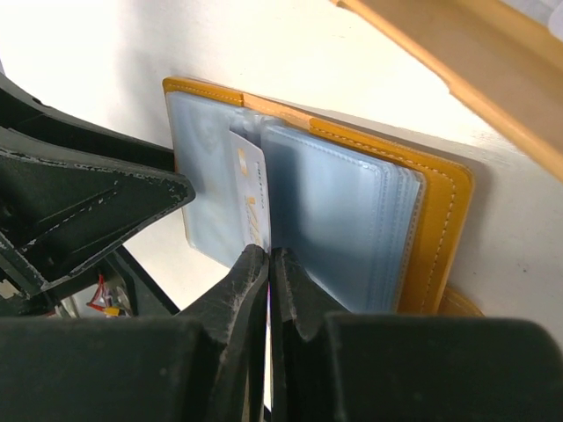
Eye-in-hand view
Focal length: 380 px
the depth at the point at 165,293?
14.4 inches

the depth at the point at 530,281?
4.1 inches

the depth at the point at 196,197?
8.1 inches

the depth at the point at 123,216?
7.3 inches

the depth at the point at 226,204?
7.2 inches

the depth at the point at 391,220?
4.6 inches

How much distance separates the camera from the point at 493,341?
1.3 inches

